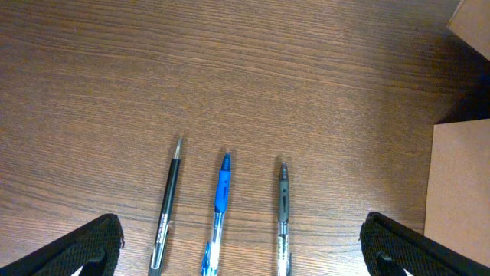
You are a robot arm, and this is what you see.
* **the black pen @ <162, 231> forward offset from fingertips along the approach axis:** 4.2 inches.
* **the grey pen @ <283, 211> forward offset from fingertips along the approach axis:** 4.6 inches.
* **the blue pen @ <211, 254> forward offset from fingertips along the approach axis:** 3.8 inches.
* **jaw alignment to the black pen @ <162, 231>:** 3.2 inches left and 4.5 inches down.
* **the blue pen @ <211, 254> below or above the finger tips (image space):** Below.
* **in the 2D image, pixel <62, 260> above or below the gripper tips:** Below.
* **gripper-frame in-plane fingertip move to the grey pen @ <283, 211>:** 1.5 inches right and 3.9 inches down.
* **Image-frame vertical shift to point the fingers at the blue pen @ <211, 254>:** Down.
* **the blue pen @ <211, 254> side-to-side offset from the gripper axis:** 1.3 inches left.
